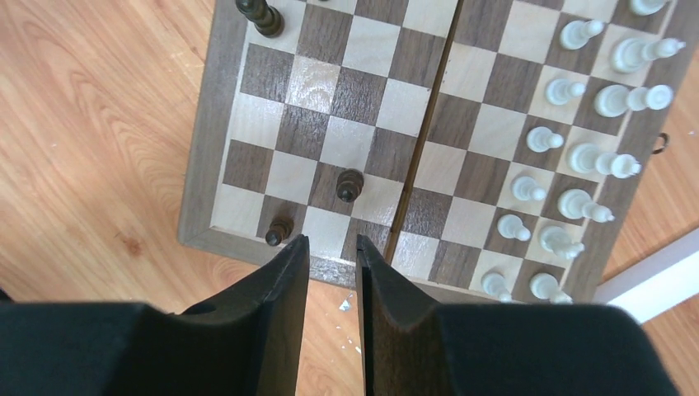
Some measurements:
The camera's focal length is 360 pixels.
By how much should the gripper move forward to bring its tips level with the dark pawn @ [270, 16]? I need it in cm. ~12.3 cm.
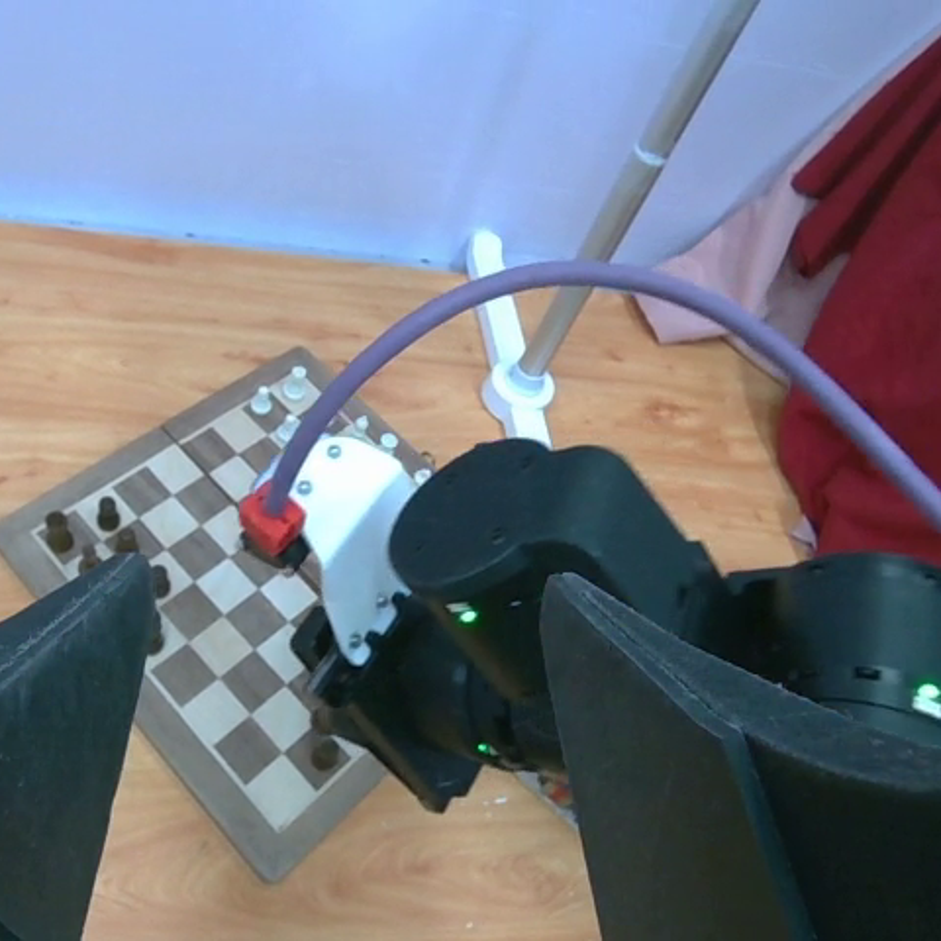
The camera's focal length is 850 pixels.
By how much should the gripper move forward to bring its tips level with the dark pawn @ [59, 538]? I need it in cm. ~23.6 cm.
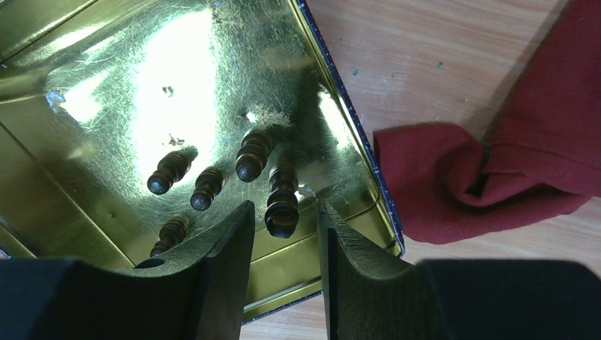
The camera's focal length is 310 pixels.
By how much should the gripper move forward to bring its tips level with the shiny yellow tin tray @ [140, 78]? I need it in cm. ~5.7 cm.
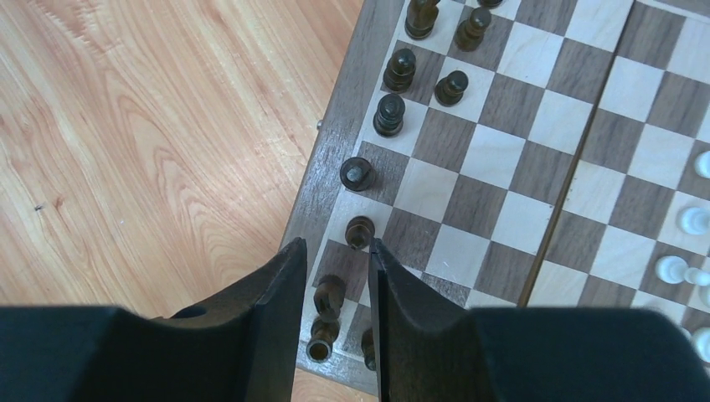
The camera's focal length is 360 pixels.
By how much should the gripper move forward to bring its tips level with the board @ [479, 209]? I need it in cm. ~4.9 cm.
